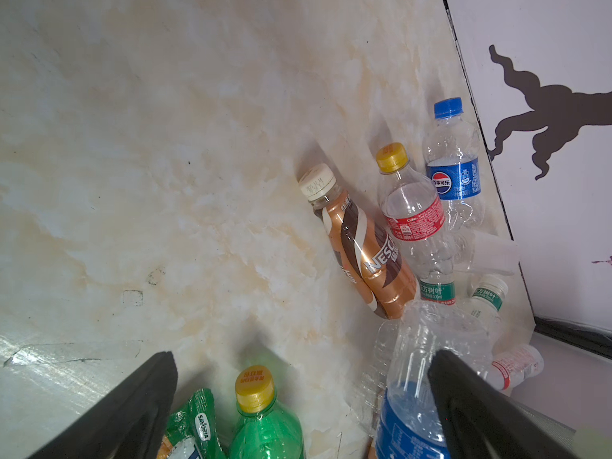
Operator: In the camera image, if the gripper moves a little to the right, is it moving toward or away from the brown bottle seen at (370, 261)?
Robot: toward
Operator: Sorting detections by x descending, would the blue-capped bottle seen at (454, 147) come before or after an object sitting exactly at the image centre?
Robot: before
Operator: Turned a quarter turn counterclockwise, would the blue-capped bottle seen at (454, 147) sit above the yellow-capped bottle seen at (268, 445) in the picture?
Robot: yes
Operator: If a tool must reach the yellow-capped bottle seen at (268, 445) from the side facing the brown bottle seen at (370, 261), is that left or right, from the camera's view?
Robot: right
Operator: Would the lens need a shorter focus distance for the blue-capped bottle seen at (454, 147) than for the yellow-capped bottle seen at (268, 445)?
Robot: no
